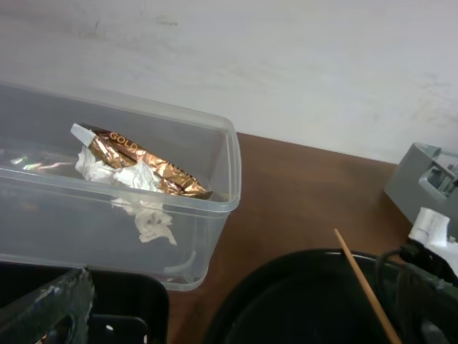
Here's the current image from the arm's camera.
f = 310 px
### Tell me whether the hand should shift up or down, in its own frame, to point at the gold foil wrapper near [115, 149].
Down

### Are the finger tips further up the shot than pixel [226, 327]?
Yes

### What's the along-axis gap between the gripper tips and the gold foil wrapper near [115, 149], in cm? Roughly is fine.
About 25 cm

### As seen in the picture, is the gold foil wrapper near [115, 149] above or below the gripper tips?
Above

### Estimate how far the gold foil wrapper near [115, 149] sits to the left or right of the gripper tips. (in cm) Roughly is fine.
Left by 15 cm

